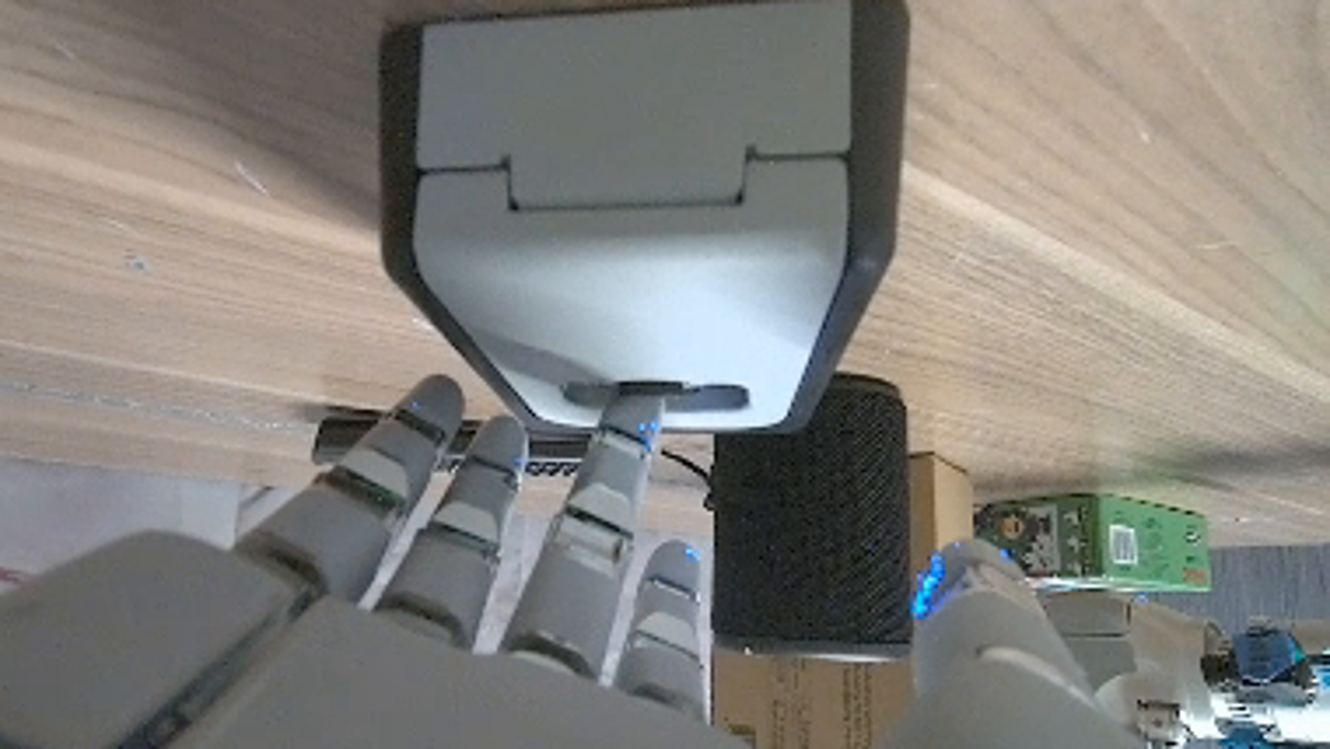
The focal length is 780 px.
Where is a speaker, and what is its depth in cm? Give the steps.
Pixel: (810, 484)
Endpoints: (715, 516), (908, 516)
Span in pixels = 908 − 715 = 193 px
Real span ≈ 7.4 cm
Distance = focal length × real span / span in pixels = 780 × 7.4 / 193 = 29.9 cm
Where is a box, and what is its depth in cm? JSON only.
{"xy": [1083, 537], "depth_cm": 53.6}
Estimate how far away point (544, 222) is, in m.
0.123
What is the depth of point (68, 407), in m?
0.424
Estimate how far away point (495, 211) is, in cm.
12.4
